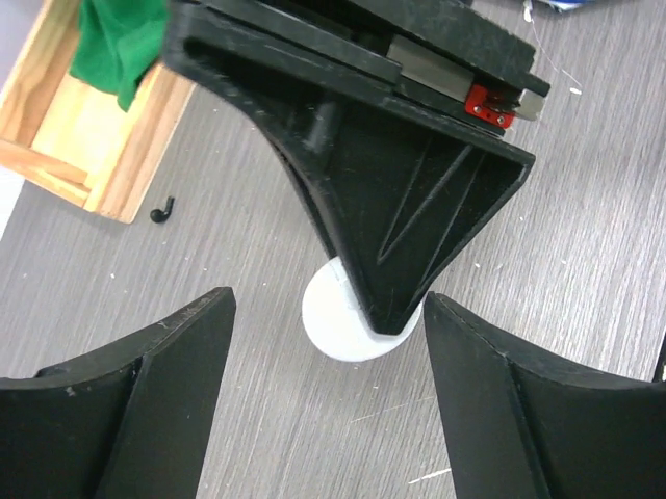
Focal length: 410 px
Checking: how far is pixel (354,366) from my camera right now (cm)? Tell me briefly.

From where the picture was taken, pixel (354,366) is about 33.7 cm away.

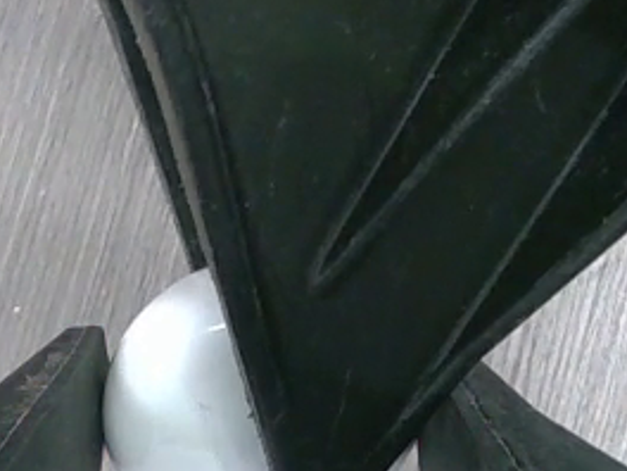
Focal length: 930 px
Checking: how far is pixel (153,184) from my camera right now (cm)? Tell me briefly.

From where the picture was taken, pixel (153,184) is about 33.5 cm away.

